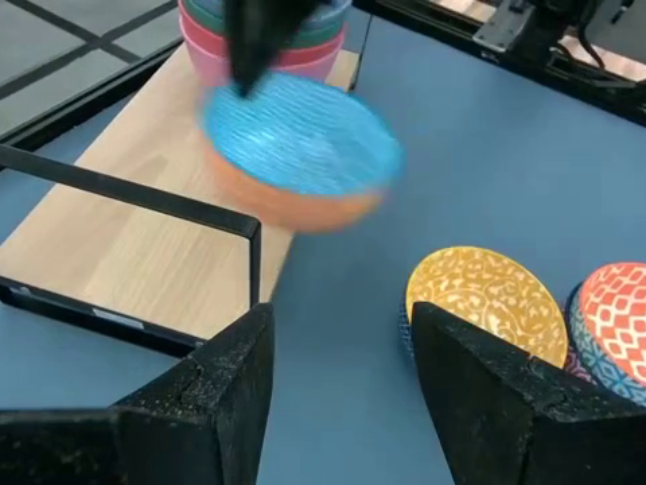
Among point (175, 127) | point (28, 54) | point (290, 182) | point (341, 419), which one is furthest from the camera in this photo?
point (28, 54)

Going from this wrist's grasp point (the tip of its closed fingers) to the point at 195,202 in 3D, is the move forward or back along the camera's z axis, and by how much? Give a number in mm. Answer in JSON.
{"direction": "forward", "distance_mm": 72}

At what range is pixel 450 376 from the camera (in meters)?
0.085

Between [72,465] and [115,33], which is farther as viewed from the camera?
[115,33]

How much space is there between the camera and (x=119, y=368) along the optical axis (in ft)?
1.018

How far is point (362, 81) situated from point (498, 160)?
0.684 feet

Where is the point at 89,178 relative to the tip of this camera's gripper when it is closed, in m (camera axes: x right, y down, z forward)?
(-0.105, -0.047, 0.071)

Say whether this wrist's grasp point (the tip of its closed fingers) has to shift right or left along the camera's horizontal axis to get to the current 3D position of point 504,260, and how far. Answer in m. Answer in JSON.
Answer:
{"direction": "right", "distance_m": 0.126}

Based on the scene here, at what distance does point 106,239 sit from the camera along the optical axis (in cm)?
31.8

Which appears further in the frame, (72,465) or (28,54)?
(28,54)

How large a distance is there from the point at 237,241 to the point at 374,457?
0.186 metres

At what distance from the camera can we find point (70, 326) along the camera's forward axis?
32.3 centimetres

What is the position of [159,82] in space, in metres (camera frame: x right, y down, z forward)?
(-0.169, -0.164, 0.442)

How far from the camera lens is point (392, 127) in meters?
0.544

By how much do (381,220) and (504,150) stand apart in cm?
22.6

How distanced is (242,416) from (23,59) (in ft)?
8.109

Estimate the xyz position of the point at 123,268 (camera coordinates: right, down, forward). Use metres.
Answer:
(-0.144, 0.019, 0.306)

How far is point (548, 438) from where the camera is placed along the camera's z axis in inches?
2.28

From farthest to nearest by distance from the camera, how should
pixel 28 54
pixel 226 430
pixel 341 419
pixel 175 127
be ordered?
1. pixel 28 54
2. pixel 175 127
3. pixel 341 419
4. pixel 226 430

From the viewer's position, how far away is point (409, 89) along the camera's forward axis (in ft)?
1.994

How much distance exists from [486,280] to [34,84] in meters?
2.185

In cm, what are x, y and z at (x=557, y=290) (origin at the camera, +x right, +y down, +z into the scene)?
(22.4, 4.6, 42.4)

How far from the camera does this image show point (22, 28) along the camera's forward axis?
208.3 centimetres

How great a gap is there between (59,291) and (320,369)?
0.194 meters

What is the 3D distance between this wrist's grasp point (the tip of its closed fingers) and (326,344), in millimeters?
243

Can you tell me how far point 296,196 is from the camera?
0.747 feet
